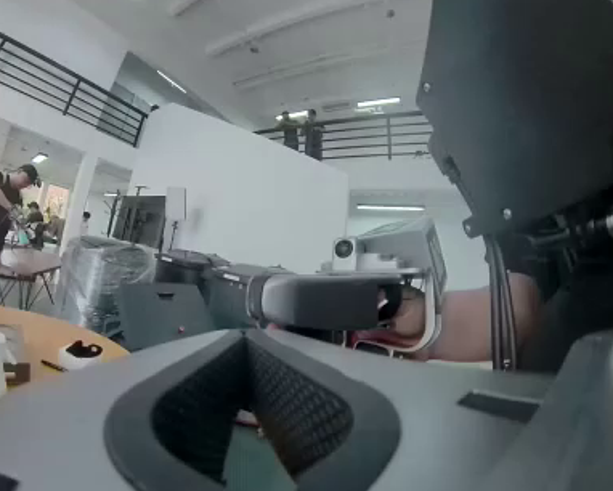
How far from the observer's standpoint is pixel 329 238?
10.842 ft

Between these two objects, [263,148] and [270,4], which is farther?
[270,4]

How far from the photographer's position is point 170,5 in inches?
161.45

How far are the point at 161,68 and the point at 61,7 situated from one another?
3.368 m

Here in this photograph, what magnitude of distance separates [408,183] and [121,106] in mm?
7580

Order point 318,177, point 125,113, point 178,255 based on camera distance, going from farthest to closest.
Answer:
1. point 125,113
2. point 318,177
3. point 178,255

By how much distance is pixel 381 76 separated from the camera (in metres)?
7.437

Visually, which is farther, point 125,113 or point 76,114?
point 125,113

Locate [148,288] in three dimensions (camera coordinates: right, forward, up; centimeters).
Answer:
(-108.4, 147.0, -34.0)

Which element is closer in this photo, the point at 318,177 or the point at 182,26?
the point at 318,177

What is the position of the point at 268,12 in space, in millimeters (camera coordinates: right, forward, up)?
(-710, 4950, 6645)

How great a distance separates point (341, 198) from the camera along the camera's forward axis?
3.323 metres

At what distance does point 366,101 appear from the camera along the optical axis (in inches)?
330.77

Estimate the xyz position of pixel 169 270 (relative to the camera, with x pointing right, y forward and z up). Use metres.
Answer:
(-1.587, 2.558, -0.342)

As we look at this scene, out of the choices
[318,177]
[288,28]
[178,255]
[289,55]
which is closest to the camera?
[178,255]

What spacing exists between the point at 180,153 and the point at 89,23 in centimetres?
460.3

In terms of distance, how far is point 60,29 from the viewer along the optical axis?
2261 millimetres

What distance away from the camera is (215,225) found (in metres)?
3.870

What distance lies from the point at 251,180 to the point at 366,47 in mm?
6463

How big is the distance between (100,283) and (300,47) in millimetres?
8475

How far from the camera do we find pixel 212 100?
284.22 inches

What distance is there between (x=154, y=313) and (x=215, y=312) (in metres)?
0.963

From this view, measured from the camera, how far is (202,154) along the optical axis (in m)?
4.148
